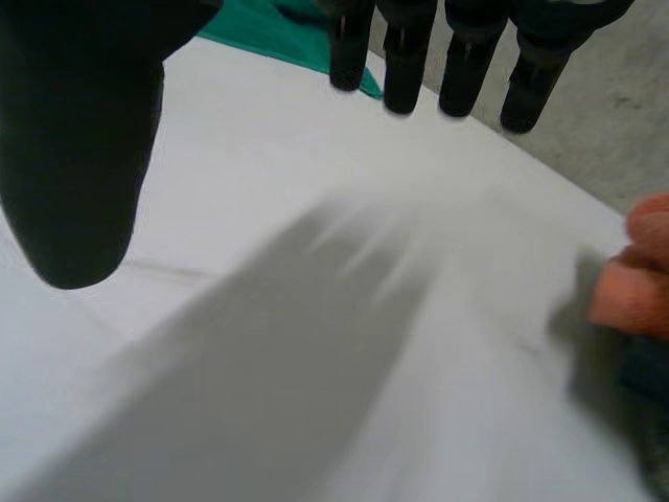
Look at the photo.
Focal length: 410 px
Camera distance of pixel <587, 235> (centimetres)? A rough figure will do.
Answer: 43
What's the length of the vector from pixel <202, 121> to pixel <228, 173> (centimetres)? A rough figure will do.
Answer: 6
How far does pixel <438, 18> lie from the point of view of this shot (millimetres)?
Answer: 541
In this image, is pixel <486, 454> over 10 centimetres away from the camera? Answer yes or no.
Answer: yes
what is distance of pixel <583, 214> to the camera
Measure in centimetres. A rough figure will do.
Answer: 47
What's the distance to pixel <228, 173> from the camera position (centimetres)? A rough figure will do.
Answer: 26
